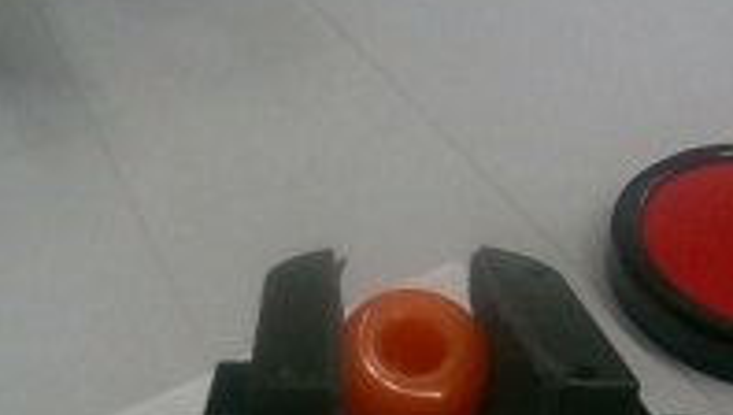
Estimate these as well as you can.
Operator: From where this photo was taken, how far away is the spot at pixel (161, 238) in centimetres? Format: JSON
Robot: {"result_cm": 21.9}
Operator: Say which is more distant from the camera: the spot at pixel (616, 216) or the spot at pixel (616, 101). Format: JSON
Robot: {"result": "spot at pixel (616, 101)"}
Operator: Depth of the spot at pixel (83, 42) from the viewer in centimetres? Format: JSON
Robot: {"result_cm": 29.5}
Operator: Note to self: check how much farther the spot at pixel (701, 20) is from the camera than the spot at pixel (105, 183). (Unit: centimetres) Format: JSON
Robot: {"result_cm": 4.3}
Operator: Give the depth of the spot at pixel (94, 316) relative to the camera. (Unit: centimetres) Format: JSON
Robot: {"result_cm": 20.0}
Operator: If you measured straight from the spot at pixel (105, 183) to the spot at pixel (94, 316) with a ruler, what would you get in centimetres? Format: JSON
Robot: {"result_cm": 5.2}
